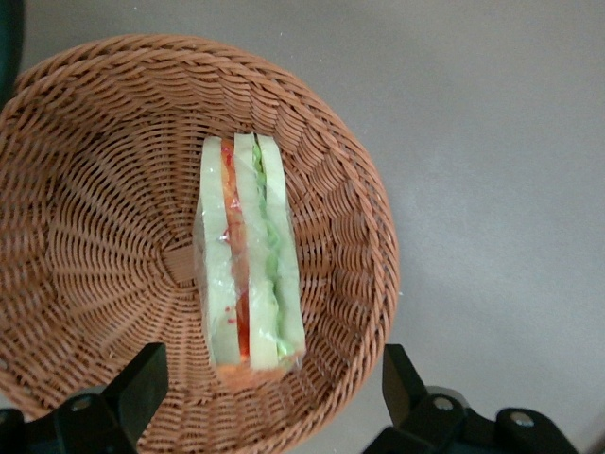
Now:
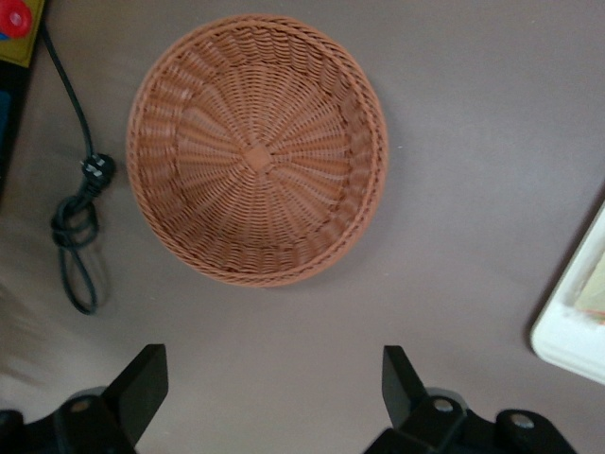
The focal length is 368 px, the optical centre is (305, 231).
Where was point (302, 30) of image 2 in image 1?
[306, 102]
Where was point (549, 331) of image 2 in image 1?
out of view
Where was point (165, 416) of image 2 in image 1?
out of view
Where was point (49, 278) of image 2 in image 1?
out of view
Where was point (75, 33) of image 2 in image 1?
out of view
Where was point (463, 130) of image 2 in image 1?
[491, 293]
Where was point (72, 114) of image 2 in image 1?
out of view
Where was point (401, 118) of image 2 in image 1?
[413, 255]
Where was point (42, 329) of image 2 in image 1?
out of view
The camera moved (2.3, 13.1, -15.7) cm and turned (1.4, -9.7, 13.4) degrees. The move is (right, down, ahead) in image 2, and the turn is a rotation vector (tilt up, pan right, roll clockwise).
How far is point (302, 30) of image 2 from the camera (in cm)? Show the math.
In image 1: (306, 102)
Lens distortion: small
Without the rotation = (306, 102) rotated by (-1.4, 9.7, -13.4) degrees = (339, 107)
Parallax in y = 107 - 30 = 77 px
Pixels from centre = 107 - 231 = -124 px
Depth = (focal length * move down - pixels from centre * move ahead) / parallax = (368 * 13.1 - (-124) * (-15.7)) / 77 = (4820.8 - 1946.8) / 77 = 2874 / 77 = 37.3 cm
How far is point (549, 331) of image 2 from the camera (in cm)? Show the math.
In image 1: out of view, so can't triangulate
Depth ~ 44.3 cm
